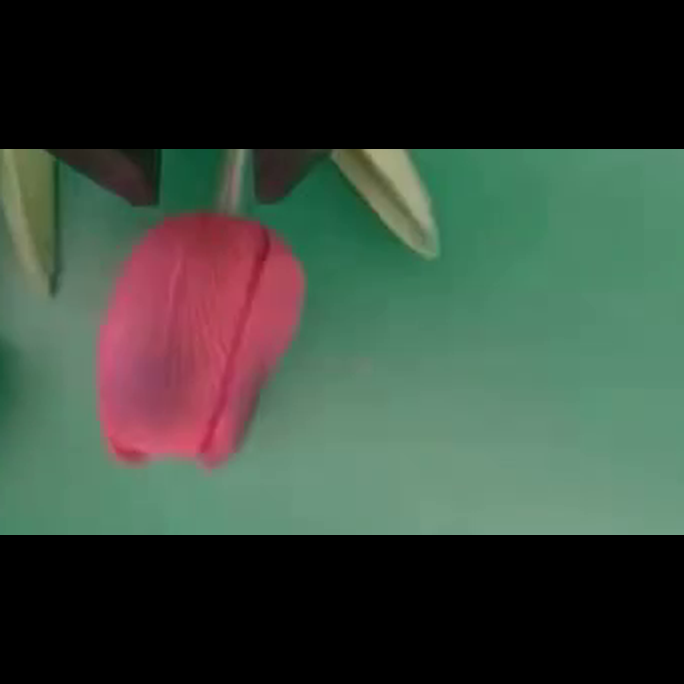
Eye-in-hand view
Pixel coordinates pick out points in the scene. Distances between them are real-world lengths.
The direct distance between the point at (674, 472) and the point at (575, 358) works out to 3 centimeters.
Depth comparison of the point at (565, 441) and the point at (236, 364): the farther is the point at (565, 441).
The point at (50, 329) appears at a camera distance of 13 centimeters.
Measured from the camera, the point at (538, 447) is 14 centimeters away.
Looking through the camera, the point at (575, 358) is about 14 centimeters away.
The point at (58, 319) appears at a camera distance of 13 centimeters.
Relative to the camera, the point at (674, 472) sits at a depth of 14 centimeters.
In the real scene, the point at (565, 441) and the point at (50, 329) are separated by 11 centimeters, point to point.
